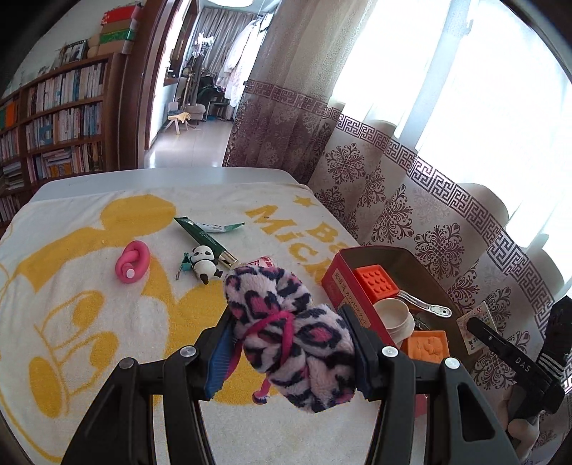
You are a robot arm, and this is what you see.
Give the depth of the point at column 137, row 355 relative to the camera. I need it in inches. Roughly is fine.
approximately 7 inches
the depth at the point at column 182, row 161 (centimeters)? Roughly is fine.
approximately 210 centimeters
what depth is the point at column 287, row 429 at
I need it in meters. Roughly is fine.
approximately 0.16 meters
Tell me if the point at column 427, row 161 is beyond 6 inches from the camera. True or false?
true
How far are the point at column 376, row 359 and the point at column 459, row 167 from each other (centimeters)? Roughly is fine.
approximately 42 centimeters
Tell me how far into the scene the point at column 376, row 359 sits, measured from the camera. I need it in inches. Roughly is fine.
approximately 3 inches
